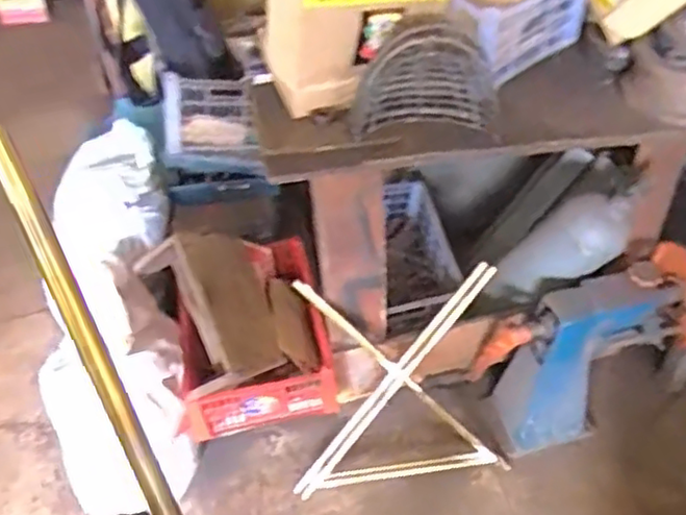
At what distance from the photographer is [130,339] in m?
1.215

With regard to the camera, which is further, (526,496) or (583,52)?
(526,496)

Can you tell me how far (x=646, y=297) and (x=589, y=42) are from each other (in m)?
0.510

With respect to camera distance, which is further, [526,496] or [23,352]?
[23,352]

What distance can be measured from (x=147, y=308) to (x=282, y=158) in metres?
0.440

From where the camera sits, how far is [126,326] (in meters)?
1.246

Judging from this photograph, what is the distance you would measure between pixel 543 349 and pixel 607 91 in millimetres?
517

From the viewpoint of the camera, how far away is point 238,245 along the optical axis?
1365mm

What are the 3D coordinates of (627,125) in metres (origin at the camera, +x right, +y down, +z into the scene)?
(0.502, -0.233, 1.134)

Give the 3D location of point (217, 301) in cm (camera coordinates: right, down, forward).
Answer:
(-25.5, 9.0, 135.1)

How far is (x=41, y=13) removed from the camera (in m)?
2.307

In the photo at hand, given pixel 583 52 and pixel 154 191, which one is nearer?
pixel 583 52

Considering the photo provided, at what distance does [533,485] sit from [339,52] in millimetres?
980

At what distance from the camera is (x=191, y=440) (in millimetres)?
1356

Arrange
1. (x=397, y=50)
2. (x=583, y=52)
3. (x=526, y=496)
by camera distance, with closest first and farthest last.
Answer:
(x=397, y=50) < (x=583, y=52) < (x=526, y=496)

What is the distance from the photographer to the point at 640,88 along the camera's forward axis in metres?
1.147

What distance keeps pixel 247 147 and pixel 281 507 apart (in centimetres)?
78.7

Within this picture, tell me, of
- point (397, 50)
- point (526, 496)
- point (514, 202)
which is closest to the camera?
point (397, 50)

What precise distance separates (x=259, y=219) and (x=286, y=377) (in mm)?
410

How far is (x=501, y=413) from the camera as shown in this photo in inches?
59.14

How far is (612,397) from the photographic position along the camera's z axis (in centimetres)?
155.9

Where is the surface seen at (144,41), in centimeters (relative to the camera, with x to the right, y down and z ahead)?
(-45.3, -49.3, 152.9)

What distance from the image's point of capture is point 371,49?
1.082 metres
